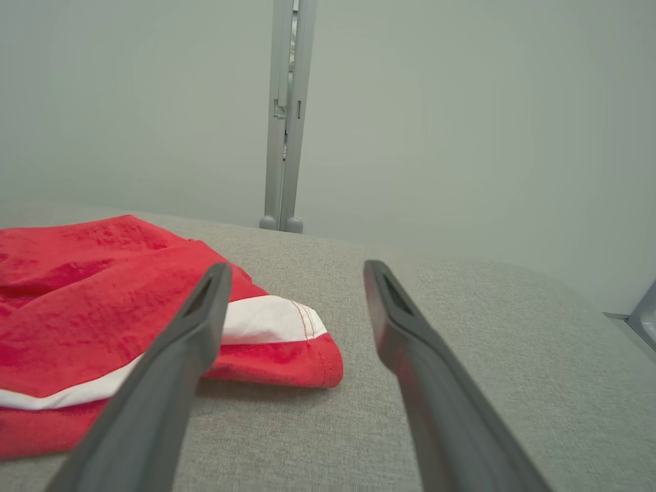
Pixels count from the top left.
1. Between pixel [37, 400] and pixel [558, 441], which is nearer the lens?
pixel [37, 400]
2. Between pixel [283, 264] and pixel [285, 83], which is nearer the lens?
pixel [283, 264]
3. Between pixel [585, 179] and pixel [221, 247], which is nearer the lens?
pixel [221, 247]
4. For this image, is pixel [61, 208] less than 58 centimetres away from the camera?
yes
